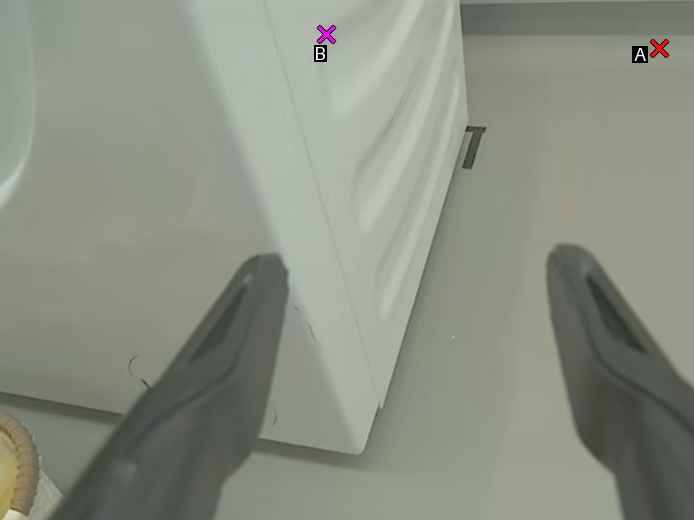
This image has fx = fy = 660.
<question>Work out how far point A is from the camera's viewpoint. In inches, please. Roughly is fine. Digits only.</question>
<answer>32</answer>
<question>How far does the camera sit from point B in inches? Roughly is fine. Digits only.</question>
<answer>14</answer>
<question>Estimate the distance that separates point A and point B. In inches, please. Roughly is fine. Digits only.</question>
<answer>26</answer>
